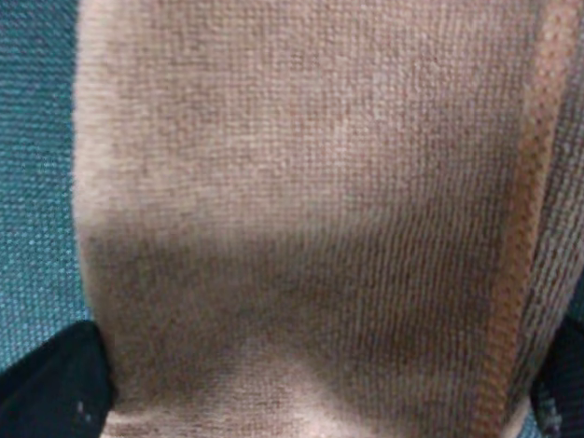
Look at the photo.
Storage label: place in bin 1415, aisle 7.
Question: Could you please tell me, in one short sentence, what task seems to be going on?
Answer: The gripper seems to be handling a piece of brown cloth.

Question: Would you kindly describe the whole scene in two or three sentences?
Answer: A soft brown cloth with a fine ribbed texture and an orange-brown stitched seam fills most of the view. It lies over a teal woven surface, with dark gripper tips showing at the bottom corners. Shadows fall across the lower part of the cloth.

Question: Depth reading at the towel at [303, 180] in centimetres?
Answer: 9.3

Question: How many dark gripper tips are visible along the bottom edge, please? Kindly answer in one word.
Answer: Two

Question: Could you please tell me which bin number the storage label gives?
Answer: Bin 1415

